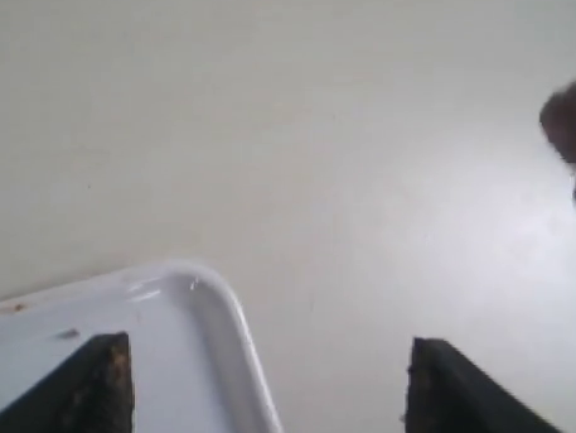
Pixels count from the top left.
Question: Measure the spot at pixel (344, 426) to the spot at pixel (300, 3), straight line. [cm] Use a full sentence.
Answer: The distance from the spot at pixel (344, 426) to the spot at pixel (300, 3) is 22.8 cm.

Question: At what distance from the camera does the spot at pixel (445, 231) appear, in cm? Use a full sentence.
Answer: The camera is separated from the spot at pixel (445, 231) by 36.6 cm.

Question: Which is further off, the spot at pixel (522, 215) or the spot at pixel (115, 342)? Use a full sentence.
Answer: Of the spot at pixel (522, 215) and the spot at pixel (115, 342), the more remote from the camera is the spot at pixel (522, 215).

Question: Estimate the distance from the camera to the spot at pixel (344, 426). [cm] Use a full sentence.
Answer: The camera is separated from the spot at pixel (344, 426) by 29.9 cm.

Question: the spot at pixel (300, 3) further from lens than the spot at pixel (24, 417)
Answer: Yes

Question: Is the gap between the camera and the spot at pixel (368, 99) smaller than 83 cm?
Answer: Yes

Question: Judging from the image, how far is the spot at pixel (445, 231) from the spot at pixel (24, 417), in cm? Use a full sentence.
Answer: The spot at pixel (445, 231) and the spot at pixel (24, 417) sit about 31.0 cm from each other.

